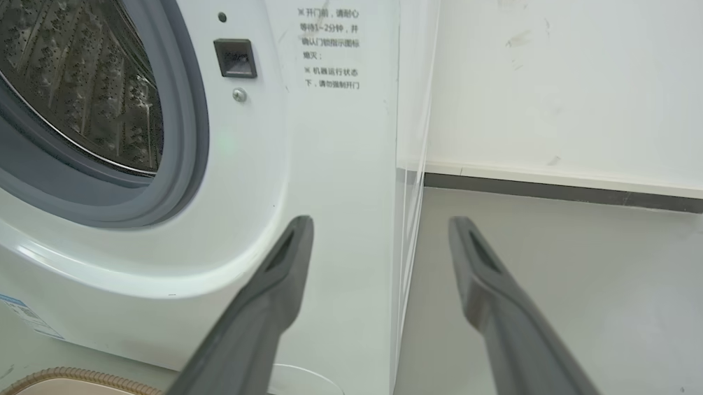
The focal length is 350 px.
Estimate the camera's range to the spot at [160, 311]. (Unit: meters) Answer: 0.401 m
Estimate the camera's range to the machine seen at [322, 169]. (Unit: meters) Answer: 0.221 m
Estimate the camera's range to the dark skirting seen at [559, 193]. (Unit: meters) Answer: 0.816 m
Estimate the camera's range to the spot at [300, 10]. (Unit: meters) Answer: 0.168 m
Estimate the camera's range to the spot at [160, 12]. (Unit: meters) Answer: 0.207 m
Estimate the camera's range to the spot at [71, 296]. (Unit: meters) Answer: 0.443 m
